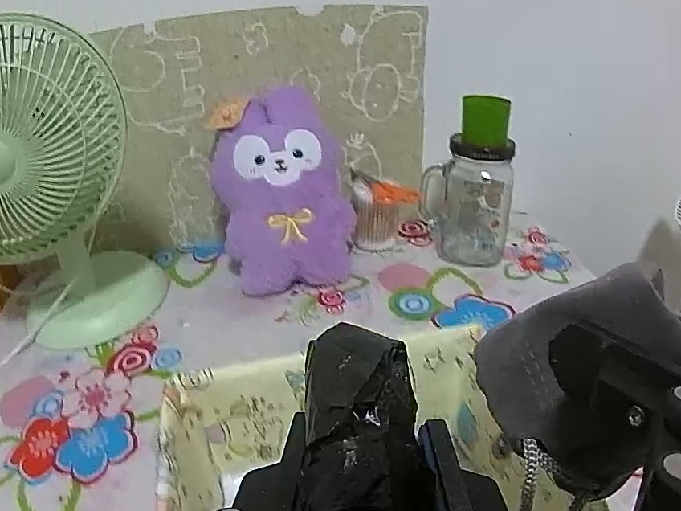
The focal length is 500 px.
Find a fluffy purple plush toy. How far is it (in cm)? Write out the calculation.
Pixel: (289, 228)
Endpoints: (223, 203), (337, 179)
Size in pixels = sqrt((337 - 223)^2 + (203 - 179)^2) = 116 px
Real size: about 12.2 cm
Distance from the camera = focal length * real size / size in pixels = 500 * 12.2 / 116 = 52.6 cm
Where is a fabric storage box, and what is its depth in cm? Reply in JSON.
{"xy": [222, 423], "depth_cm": 28.2}
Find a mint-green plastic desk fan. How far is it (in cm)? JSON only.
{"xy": [8, 126], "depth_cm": 27.4}
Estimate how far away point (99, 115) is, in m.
0.322
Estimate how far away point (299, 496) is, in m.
0.085
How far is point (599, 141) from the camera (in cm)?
65.6
